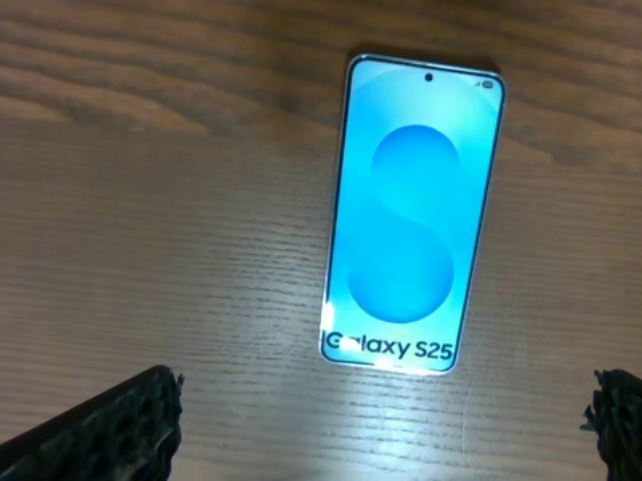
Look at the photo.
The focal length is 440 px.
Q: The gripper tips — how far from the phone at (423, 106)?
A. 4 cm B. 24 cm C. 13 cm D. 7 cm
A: C
